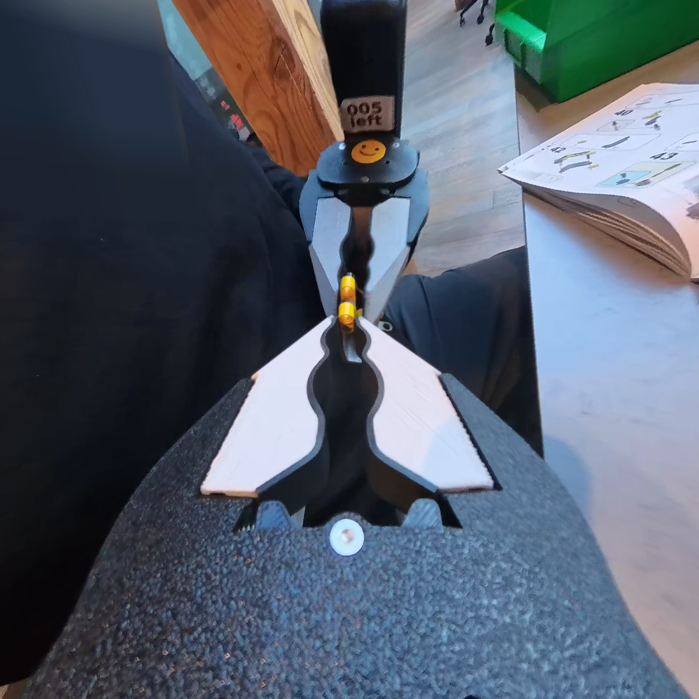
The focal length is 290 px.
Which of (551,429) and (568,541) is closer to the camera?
(568,541)

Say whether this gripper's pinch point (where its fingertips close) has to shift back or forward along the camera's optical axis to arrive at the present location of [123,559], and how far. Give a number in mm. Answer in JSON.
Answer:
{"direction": "back", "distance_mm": 101}

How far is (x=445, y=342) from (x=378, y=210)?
205 millimetres

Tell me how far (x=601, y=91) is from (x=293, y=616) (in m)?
0.439

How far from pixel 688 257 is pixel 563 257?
5.7 centimetres

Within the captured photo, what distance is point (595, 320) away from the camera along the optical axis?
165 millimetres

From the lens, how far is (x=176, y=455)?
0.229 ft

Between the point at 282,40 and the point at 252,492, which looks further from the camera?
the point at 282,40

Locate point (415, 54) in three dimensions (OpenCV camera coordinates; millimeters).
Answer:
(700, -3139, 3123)

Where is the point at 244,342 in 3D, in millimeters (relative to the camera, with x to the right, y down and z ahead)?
(-70, -5, 196)

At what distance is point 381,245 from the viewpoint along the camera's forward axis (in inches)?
7.41

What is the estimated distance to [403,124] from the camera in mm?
2229

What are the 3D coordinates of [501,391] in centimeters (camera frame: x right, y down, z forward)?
(18.2, 5.0, 34.9)

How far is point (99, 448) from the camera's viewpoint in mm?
139

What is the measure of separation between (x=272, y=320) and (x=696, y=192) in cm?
25.1

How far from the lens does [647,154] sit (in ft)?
0.617

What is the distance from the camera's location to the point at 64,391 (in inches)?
5.08

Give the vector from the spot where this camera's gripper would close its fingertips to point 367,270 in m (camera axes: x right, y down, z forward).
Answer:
(0.011, -0.035, 0.029)

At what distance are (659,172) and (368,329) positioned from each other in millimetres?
198

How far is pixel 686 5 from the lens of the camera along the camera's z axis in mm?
237

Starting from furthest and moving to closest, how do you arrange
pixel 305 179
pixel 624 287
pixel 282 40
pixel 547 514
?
pixel 282 40 → pixel 305 179 → pixel 624 287 → pixel 547 514

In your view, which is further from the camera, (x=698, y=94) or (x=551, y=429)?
(x=698, y=94)

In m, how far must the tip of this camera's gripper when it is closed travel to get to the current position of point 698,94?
0.303

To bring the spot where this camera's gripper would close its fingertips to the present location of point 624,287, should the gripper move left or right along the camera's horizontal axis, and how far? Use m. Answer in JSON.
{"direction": "right", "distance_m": 0.158}

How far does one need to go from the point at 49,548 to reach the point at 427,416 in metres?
0.174

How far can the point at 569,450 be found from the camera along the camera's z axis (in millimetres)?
138

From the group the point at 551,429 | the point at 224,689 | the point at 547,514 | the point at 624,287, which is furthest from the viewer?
the point at 624,287
